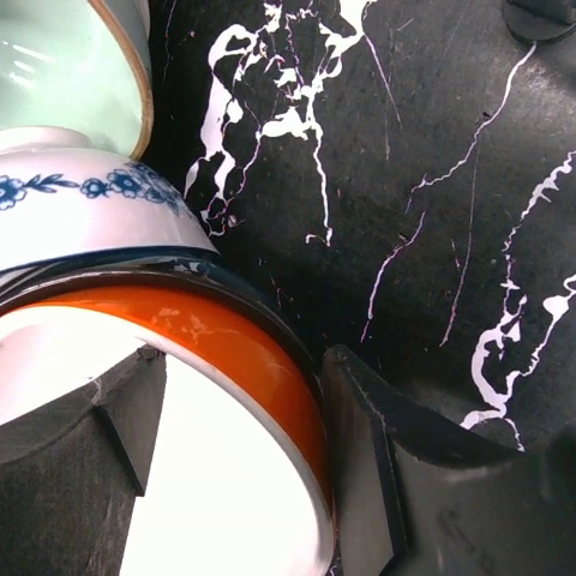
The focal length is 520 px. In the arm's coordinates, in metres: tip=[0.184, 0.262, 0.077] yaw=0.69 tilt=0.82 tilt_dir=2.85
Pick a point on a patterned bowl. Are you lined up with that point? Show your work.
Patterned bowl: pixel (42, 201)
Spot straight below the gripper: (329, 307)
Offset right in the picture ~ -0.045 m
Offset up in the picture ~ 0.044 m
Picture right, in the arm's axes = (cos(yaw), sin(yaw)) = (cos(0.69), sin(0.69)) = (0.771, 0.637)
Picture up, in the arm's axes = (-sin(yaw), cos(yaw)) = (-0.637, 0.771)
Move = offset right * picture right + offset up * picture up = -0.045 * (0.771, 0.637) + 0.044 * (-0.637, 0.771) = (-0.063, 0.005) m
New position = tip + move = (0.184, 0.262) + (-0.063, 0.005) = (0.121, 0.267) m
Length of the move = sqrt((-0.063)**2 + 0.005**2) = 0.063 m
Lined up (within 0.02 m)? 0.063 >= 0.02, so no
